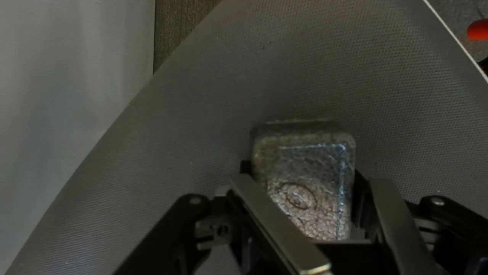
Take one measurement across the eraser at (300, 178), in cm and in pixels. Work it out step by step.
Physical span ≈ 4.9 cm
Edges: (254, 178), (353, 180)
Apparent span = sqrt((353 - 254)^2 + (180 - 178)^2) = 99 px
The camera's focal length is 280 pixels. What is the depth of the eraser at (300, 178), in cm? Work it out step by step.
Depth = focal length * physical span / apparent span = 280 * 4.9 / 99 = 13.9 cm
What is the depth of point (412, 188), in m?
0.176
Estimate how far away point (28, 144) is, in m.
0.415
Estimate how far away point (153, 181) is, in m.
0.195
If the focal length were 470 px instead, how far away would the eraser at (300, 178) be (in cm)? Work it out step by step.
Depth = focal length * physical span / apparent span = 470 * 4.9 / 99 = 23.3 cm
